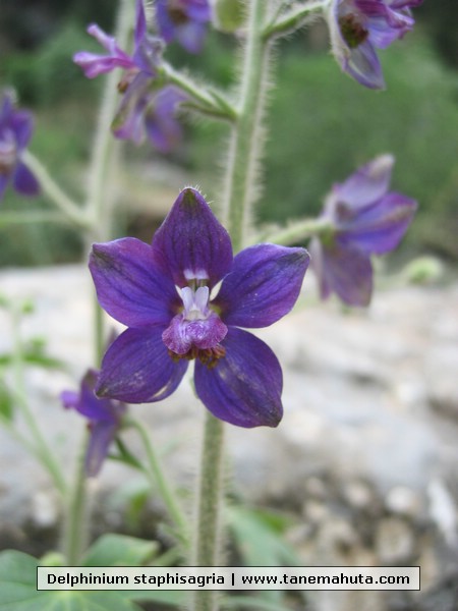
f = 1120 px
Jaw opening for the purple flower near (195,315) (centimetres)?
3.1 centimetres
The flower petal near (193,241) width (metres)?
0.010 metres
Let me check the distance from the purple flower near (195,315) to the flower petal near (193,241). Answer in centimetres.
1.0 centimetres
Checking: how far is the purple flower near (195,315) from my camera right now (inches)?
5.9 inches
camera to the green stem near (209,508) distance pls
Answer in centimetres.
16.4 centimetres
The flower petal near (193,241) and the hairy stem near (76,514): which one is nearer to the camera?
The flower petal
